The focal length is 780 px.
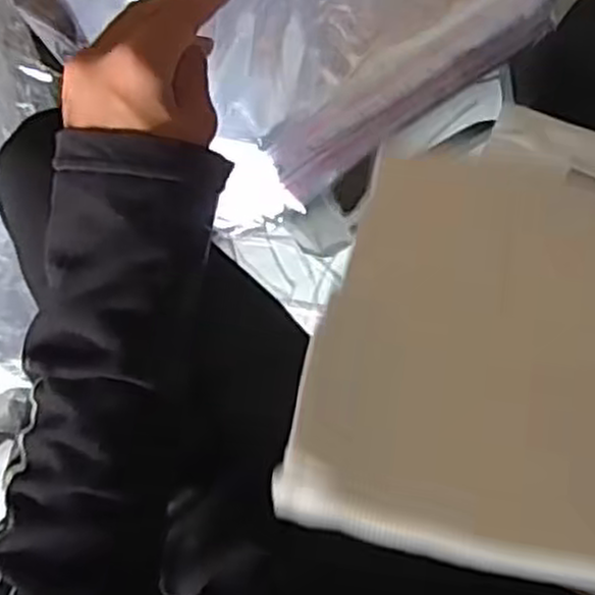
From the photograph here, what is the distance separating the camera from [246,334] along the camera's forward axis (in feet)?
1.510

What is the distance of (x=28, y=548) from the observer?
13.77 inches

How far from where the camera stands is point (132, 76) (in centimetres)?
31.9

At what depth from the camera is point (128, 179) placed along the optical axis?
13.08 inches

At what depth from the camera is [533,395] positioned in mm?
405

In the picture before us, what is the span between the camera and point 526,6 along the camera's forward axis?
0.484 m

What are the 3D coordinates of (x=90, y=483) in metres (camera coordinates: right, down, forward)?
(-0.084, 0.074, 0.345)

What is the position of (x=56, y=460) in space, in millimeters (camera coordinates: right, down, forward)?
(-98, 65, 345)

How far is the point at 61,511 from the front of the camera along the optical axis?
1.148ft

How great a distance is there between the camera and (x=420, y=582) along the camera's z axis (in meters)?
0.417

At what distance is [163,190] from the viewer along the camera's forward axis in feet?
1.102

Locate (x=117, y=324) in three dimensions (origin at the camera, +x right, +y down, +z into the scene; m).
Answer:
(-0.073, 0.009, 0.335)
